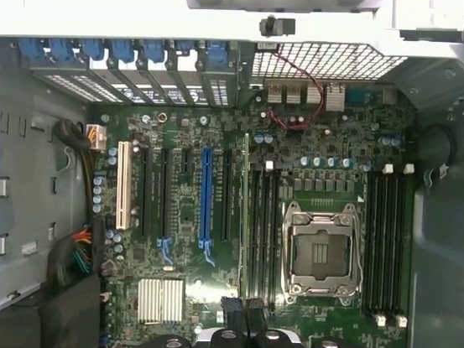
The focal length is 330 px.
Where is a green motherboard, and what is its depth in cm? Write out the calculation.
Pixel: (213, 169)
Opposite edges: (106, 219), (410, 226)
Apparent size = √((410 − 106)² + (226 − 219)²) = 304 px
Real size ≈ 30.4 cm
Distance = focal length × real size ÷ apparent size = 330 × 30.4 ÷ 304 = 33.0 cm
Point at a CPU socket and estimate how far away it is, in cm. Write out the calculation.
Pixel: (321, 262)
Opposite edges: (321, 213), (321, 295)
Apparent size = 295 − 213 = 82 px
Real size ≈ 8.1 cm
Distance = focal length × real size ÷ apparent size = 330 × 8.1 ÷ 82 = 32.6 cm
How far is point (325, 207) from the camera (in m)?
0.330
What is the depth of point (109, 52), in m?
0.220
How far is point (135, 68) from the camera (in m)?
0.226
